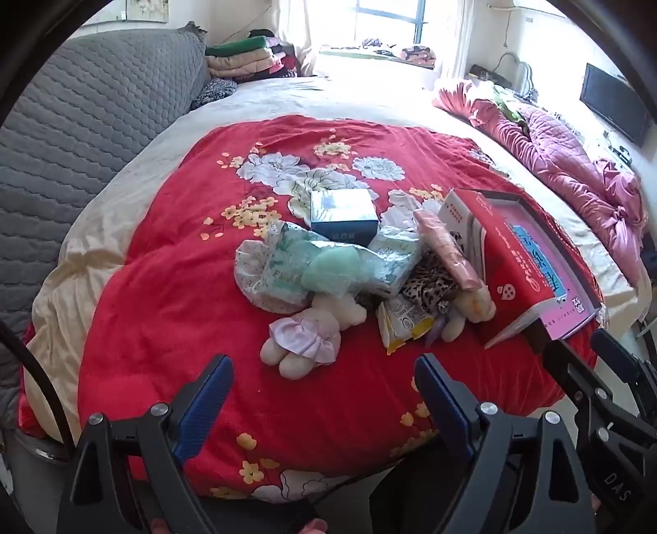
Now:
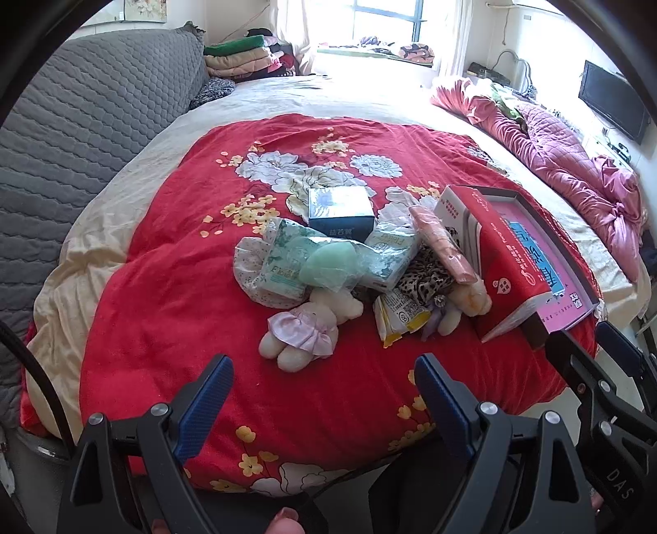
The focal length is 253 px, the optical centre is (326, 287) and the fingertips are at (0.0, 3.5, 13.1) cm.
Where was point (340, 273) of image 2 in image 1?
[343, 279]
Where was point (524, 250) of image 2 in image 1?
[528, 255]
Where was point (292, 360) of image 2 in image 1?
[294, 367]
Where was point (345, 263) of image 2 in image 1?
[349, 268]
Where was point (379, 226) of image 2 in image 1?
[382, 230]
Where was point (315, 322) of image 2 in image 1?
[317, 328]
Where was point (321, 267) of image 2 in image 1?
[324, 272]
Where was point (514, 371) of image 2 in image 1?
[517, 377]
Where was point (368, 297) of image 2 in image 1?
[372, 302]
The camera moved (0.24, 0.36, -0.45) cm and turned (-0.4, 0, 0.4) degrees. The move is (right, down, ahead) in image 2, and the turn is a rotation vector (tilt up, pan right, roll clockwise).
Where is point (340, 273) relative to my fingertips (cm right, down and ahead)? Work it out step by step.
Same point in image 1: (343, 279)
Lens distortion: small
Without the rotation = (343, 279) rotated by (0.4, 0, -0.4) degrees = (343, 277)
Shift in y = 277 − 273 = 4 px, too small to triangulate
Depth ≈ 23.3 cm
Right of the camera = (x − centre x) × depth / focal length = (340 − 326) × 23.3 / 253 = 1.3 cm
Down from the camera = (y − centre y) × depth / focal length = (273 − 287) × 23.3 / 253 = -1.3 cm
From the fingertips = (right, down, depth) − fingertips = (1.3, -1.3, 23.3) − (0.0, 3.5, 13.1) = (1.3, -4.8, 10.2) cm
Between the fingers? no
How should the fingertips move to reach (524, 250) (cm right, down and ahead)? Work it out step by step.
Same point in image 1: (528, 255)
Lens distortion: too large to triangulate
Depth ≈ 22.4 cm
Right of the camera ≈ 23.0 cm
Down from the camera ≈ -4.3 cm
From the fingertips = (right, down, depth) − fingertips = (23.0, -4.3, 22.4) − (0.0, 3.5, 13.1) = (23.0, -7.8, 9.3) cm
Between the fingers? no
